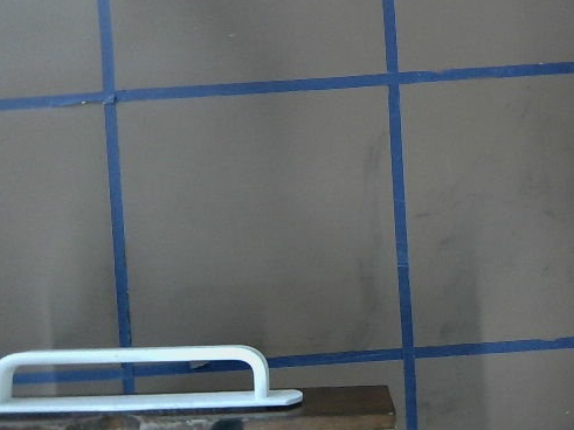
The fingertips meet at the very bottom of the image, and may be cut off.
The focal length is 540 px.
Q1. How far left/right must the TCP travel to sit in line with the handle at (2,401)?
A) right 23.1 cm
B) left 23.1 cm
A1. B) left 23.1 cm

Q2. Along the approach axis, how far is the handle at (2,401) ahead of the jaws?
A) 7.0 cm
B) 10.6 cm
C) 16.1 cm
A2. C) 16.1 cm

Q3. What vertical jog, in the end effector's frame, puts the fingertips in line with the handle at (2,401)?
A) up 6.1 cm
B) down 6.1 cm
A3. B) down 6.1 cm

